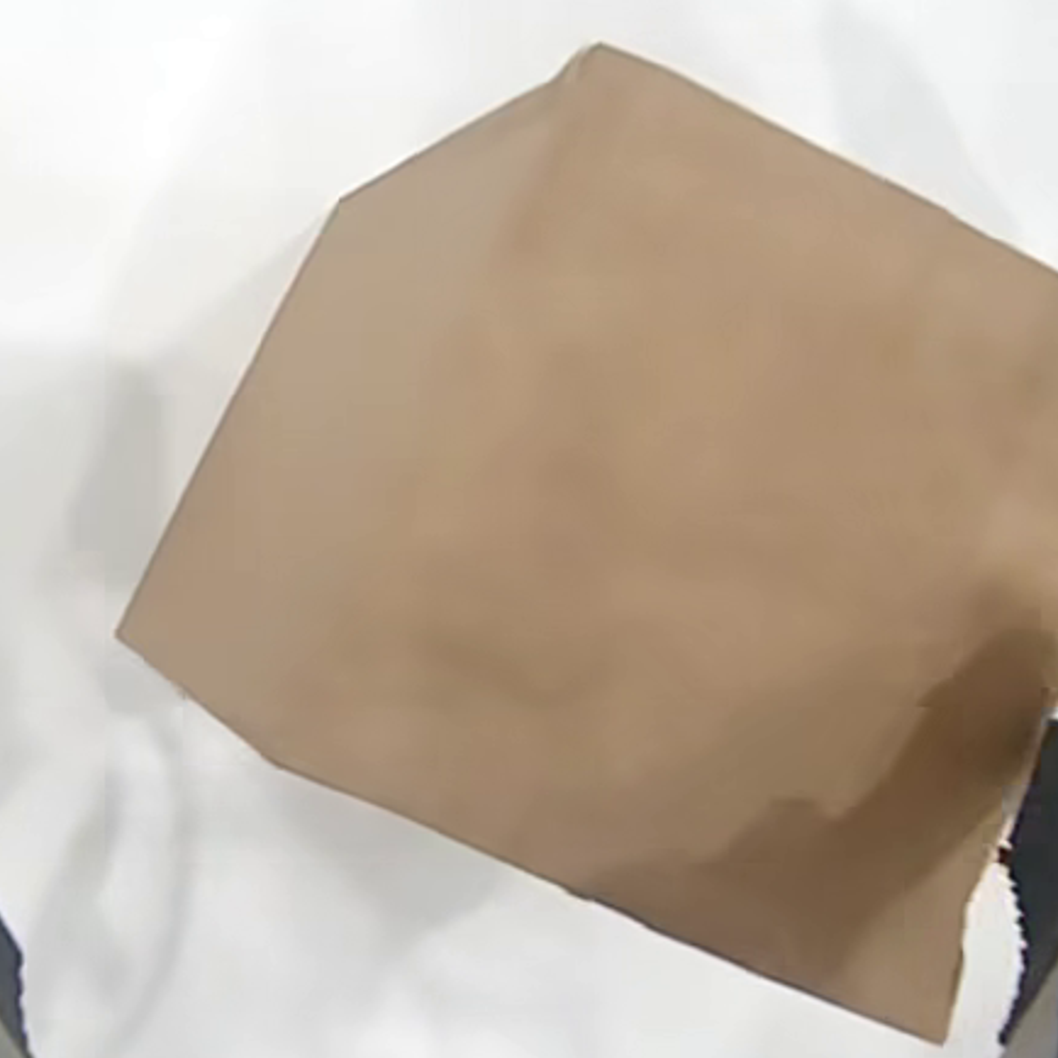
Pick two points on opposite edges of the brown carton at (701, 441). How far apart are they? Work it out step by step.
Actual span: about 7.6 cm
Edge pixels: (516, 866), (829, 152)
Span in pixels = sqrt((829 - 516)^2 + (866 - 152)^2) = 780 px
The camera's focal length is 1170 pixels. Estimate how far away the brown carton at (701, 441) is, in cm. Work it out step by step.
Distance = focal length * actual span / span in pixels = 1170 * 7.6 / 780 = 11.4 cm
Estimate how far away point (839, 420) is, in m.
0.116
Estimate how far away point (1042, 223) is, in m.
0.260
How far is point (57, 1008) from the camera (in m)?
0.178
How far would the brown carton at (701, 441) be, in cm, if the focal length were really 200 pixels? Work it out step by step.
Distance = focal length * actual span / span in pixels = 200 * 7.6 / 780 = 1.9 cm
